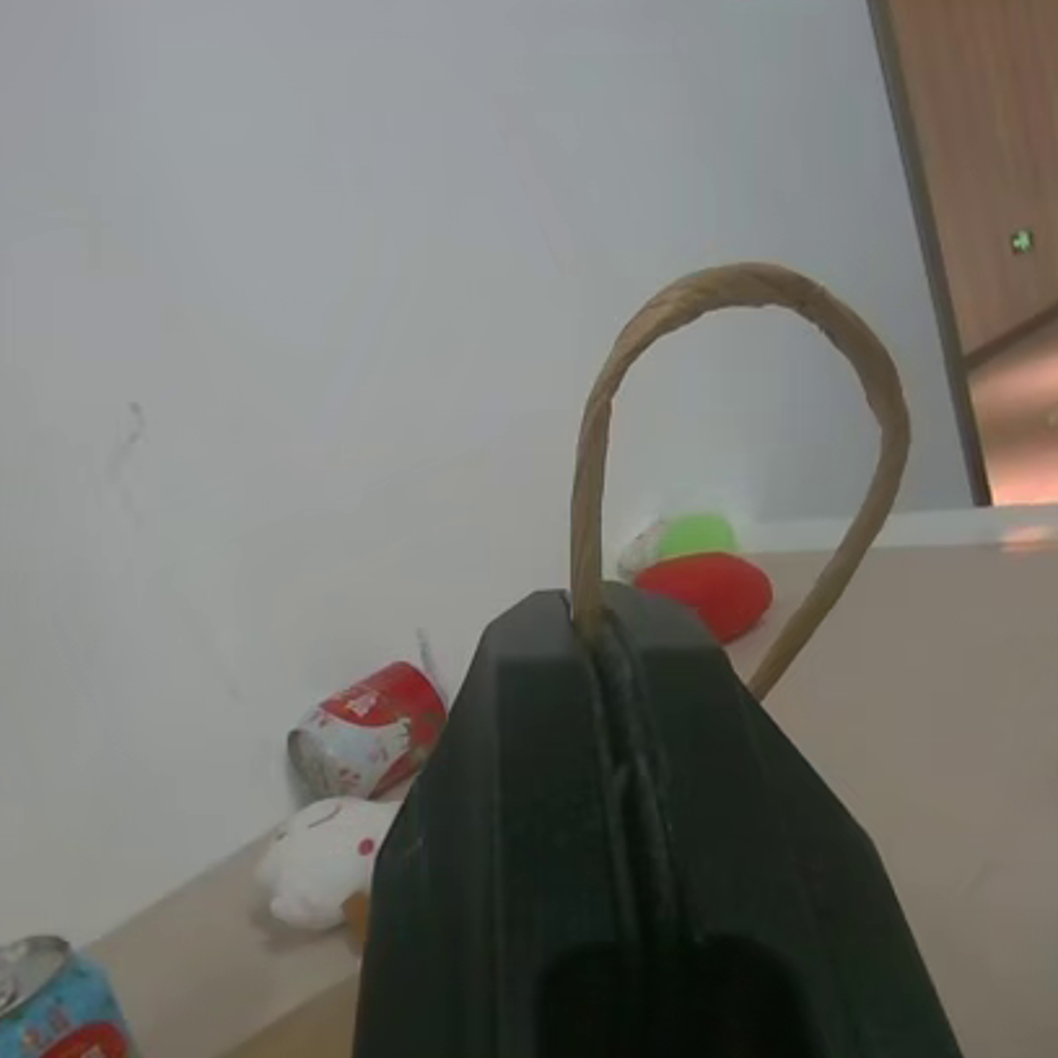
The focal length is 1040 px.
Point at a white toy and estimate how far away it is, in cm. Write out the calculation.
Position in the image: (320, 859)
Edge pixels: (295, 926), (342, 800)
Span in the image = sqrt((342 - 295)**2 + (926 - 800)**2) = 134 px
Actual span ~ 6.4 cm
Distance = focal length * actual span / span in the image = 1040 * 6.4 / 134 = 49.7 cm
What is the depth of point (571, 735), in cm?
7.0
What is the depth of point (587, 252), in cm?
82.9
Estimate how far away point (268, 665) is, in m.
0.623
